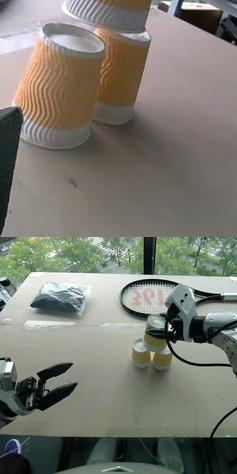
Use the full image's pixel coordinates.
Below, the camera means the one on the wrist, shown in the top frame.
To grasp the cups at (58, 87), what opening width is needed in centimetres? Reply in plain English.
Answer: The real-world width of the cups at (58, 87) is close to 5.9 cm.
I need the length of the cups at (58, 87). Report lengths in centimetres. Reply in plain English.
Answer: The longest visible dimension of the cups at (58, 87) is 10.0 cm.
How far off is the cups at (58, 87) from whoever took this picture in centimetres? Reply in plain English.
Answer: The cups at (58, 87) sits 27.4 cm from the camera.
